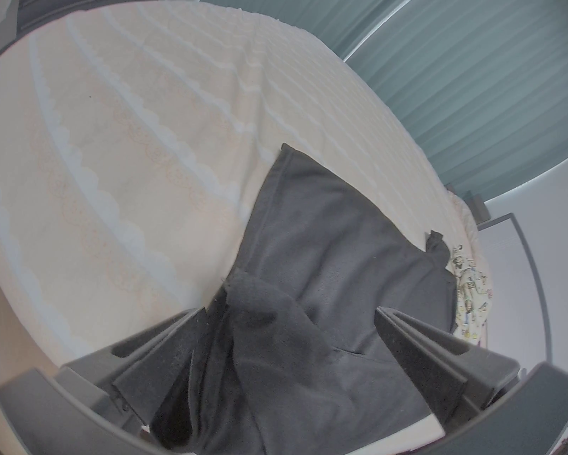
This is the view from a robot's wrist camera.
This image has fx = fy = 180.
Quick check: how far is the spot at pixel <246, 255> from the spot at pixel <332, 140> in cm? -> 25.2 centimetres
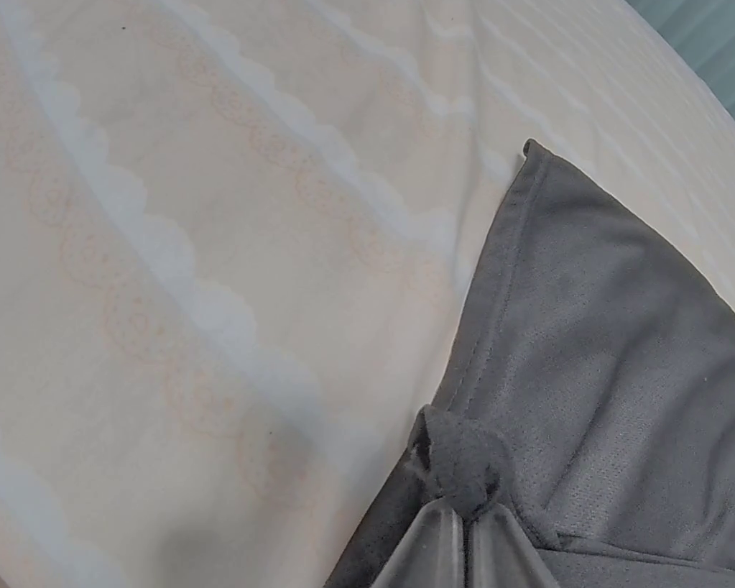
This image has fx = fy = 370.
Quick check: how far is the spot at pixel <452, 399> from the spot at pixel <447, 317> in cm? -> 3.1 centimetres
